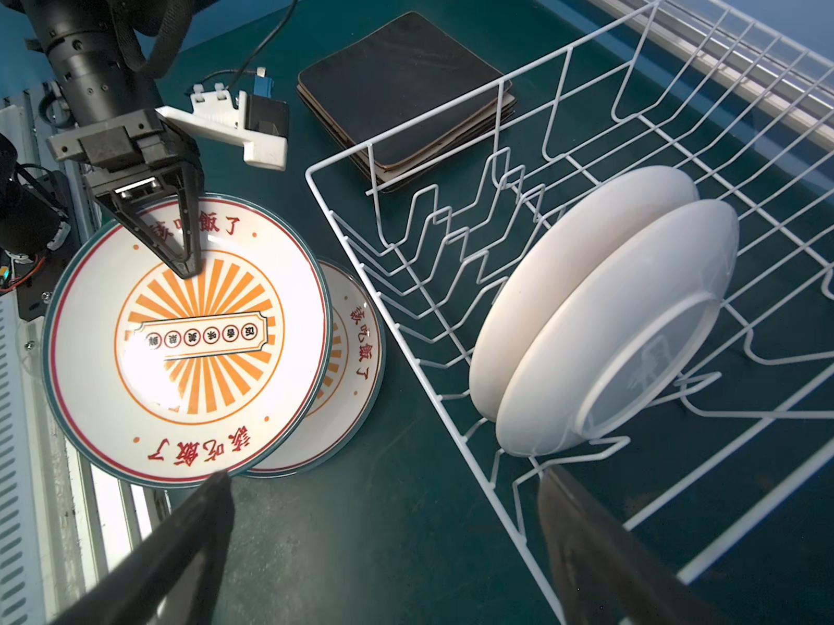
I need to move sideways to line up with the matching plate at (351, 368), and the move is 2.6cm to the left.
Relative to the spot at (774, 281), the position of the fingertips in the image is lower.
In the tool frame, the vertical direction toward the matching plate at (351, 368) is down.
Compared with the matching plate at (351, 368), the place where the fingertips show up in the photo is lower.
